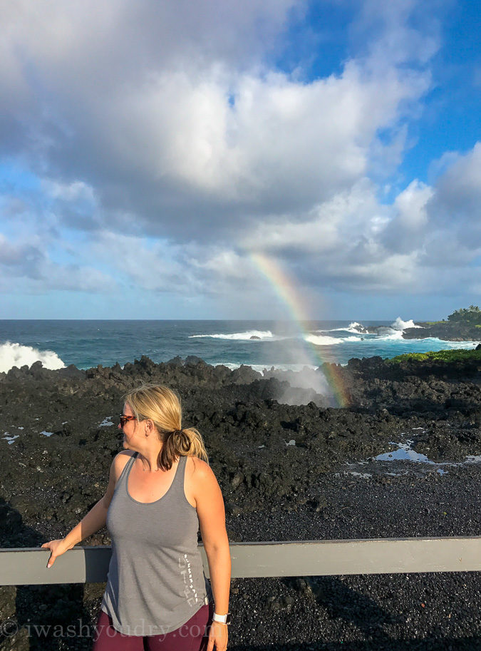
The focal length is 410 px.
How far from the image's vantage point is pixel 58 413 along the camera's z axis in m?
11.9

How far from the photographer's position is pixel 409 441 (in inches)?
376

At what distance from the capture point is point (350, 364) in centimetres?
2386

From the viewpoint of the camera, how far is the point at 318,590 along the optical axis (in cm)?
371

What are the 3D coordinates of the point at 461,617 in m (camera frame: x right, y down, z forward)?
(1.85, 2.45, 3.40)

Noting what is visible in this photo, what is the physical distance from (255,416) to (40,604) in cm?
706

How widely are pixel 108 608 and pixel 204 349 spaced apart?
1937 inches

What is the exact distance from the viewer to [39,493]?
6.39 m

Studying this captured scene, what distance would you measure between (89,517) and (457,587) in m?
3.54

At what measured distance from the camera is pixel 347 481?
699 cm

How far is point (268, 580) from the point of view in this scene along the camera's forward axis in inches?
153

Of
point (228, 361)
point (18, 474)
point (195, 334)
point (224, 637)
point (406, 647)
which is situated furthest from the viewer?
point (195, 334)

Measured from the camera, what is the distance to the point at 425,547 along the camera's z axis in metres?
2.02

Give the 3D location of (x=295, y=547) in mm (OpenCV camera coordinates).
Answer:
(264, 1066, 1953)

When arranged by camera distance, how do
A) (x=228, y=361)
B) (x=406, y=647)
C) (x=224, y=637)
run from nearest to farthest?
(x=224, y=637) → (x=406, y=647) → (x=228, y=361)

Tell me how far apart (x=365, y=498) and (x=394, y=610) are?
275 centimetres

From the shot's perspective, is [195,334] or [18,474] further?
[195,334]

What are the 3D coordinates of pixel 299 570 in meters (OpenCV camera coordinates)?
(0.29, 1.20, 1.99)

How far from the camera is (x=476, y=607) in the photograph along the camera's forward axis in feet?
11.6

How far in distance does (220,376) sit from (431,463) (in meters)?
13.2

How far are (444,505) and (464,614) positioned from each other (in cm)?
270

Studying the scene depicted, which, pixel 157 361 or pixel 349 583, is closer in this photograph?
pixel 349 583

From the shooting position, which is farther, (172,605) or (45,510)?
(45,510)
